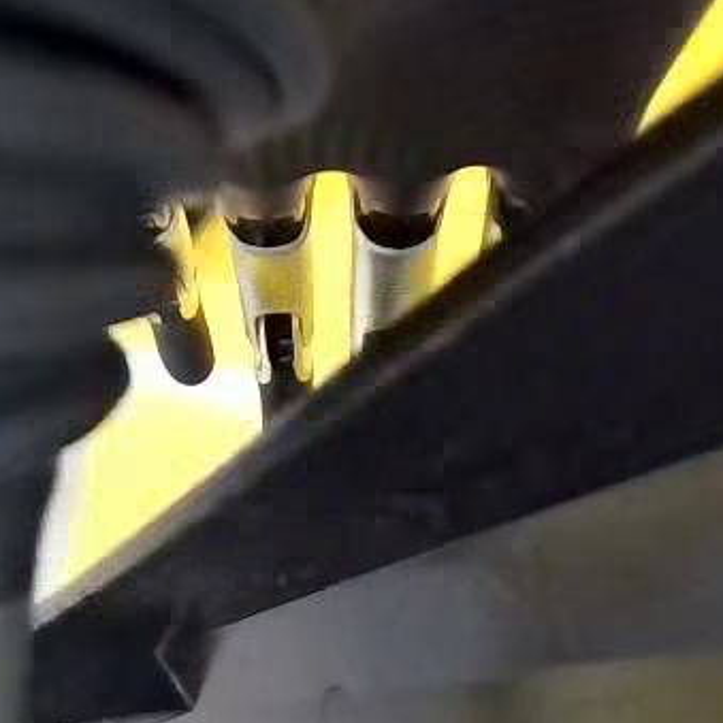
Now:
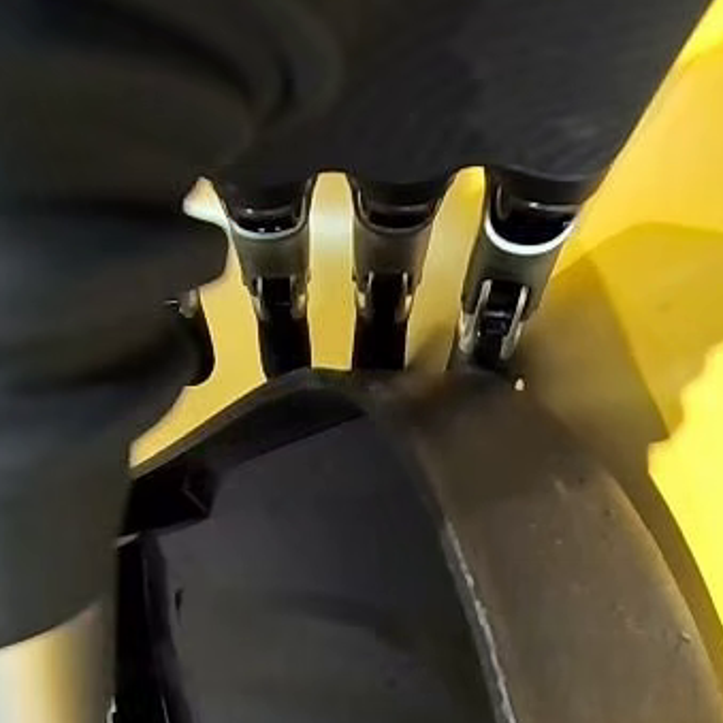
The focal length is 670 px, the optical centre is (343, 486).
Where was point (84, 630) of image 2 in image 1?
on the gripper
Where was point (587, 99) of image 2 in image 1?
on the gripper
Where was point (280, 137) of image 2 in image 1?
on the gripper
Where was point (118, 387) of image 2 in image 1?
on the gripper
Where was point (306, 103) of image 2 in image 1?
on the gripper
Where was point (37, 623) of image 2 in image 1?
on the gripper
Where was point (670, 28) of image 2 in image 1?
on the gripper
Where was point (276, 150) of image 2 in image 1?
on the gripper
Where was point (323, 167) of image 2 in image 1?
on the gripper
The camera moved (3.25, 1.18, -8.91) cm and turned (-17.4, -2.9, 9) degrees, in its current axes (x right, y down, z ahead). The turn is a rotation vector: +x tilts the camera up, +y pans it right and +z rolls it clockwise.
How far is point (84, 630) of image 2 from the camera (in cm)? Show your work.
Match in image 1: it moves with the camera, so can't triangulate
Depth by eye ≈ 6.5 cm
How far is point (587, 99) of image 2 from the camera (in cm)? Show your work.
Match in image 1: it moves with the camera, so can't triangulate
Depth by eye ≈ 7.6 cm
